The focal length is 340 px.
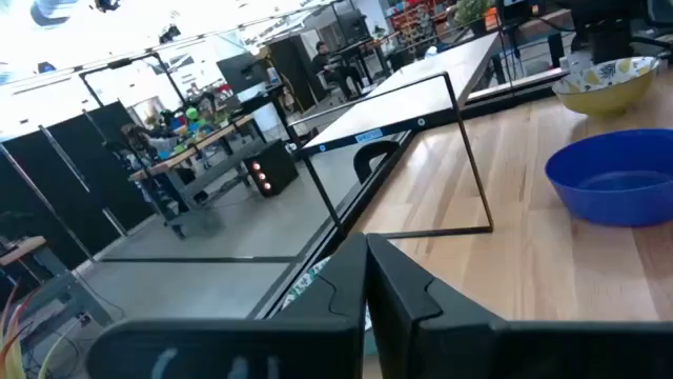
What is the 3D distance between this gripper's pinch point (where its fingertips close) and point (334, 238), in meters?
0.37

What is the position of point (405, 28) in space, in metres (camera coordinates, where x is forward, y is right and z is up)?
(3.697, 0.724, 1.786)

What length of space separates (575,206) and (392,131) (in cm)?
19.1

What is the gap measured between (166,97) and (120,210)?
1.27 metres

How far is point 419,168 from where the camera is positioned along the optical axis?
1.943 feet

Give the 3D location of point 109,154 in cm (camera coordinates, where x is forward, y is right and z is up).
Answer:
(338.8, -229.6, 38.9)

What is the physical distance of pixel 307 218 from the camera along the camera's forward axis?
247.3cm

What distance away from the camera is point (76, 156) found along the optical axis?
3234 millimetres

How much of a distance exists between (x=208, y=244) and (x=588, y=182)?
108.60 inches

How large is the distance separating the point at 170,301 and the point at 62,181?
2.00 meters

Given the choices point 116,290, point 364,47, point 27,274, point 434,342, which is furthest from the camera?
point 364,47

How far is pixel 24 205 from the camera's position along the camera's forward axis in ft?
9.84

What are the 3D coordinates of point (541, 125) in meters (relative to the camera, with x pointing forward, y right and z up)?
(0.551, 0.329, 0.109)

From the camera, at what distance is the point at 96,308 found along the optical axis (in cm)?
226.1

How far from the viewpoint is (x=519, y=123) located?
58.9cm

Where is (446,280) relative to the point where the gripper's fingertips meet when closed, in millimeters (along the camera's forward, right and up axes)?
(224, 95, -67)

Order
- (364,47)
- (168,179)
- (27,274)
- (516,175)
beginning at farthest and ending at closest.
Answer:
(364,47) → (168,179) → (27,274) → (516,175)

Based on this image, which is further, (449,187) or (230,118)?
(230,118)

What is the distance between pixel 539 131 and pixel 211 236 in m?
2.79

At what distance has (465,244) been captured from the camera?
369mm

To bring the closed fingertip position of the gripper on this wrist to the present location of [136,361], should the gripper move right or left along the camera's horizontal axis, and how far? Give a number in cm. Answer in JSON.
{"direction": "left", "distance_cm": 3.1}

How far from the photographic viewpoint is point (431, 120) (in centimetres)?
33.9

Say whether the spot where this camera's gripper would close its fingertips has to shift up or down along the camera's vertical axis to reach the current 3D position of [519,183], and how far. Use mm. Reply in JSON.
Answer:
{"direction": "up", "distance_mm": 31}

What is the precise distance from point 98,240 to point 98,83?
155.0 centimetres

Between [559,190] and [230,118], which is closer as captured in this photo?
[559,190]

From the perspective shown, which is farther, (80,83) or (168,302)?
(80,83)

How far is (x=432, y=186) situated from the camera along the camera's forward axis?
518 mm
